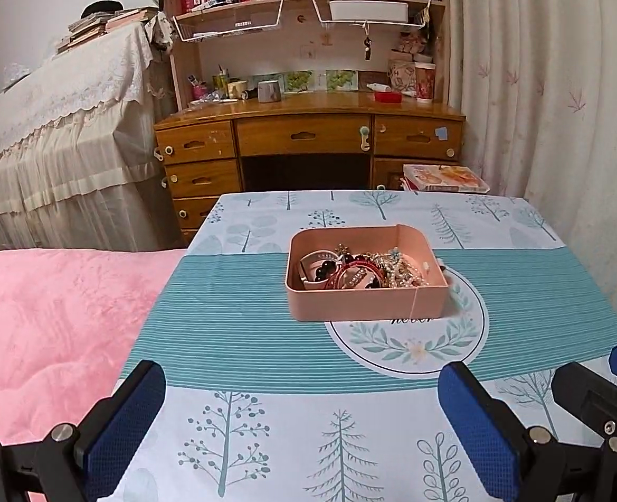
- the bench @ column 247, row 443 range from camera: 24.4 centimetres
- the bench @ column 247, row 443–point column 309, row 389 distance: 7.9 centimetres
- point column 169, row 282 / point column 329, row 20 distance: 120.7 centimetres
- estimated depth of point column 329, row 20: 107.4 centimetres
